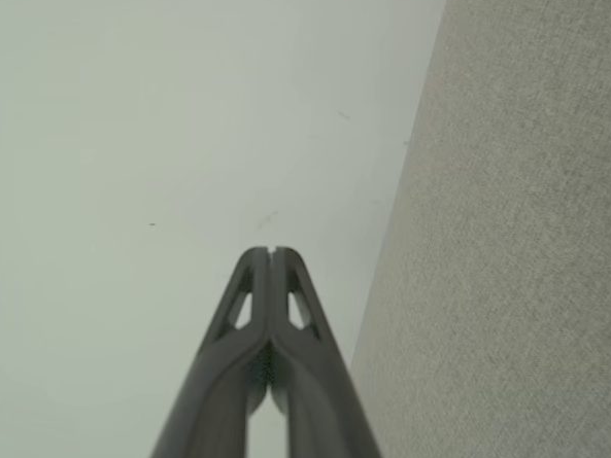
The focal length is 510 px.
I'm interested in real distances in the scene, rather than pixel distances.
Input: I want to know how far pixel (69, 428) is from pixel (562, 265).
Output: 91.4 centimeters
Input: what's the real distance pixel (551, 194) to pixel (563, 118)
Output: 2.9 centimeters
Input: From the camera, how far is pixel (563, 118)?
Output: 19.7 centimeters
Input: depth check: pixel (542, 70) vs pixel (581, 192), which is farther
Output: Pixel (542, 70)
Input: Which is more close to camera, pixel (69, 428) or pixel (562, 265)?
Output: Pixel (562, 265)
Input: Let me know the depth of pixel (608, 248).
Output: 16.7 centimeters
